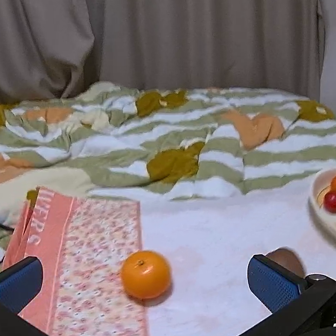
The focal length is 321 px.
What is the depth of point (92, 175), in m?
0.856
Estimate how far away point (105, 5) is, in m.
1.224
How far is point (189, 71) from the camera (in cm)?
148.2
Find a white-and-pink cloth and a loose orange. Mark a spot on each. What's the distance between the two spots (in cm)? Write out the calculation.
White-and-pink cloth: at (213, 230), depth ≈ 44.4 cm
Loose orange: at (146, 274), depth ≈ 34.2 cm
Offset across the image ≈ 10.2 cm
Depth offset = 44.4 − 34.2 = 10.2 cm
Distance = √(offset across the image² + depth offset²) = √(10.2² + 10.2²) = 14.4 cm
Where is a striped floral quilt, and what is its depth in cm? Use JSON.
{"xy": [102, 153], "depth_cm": 97.4}
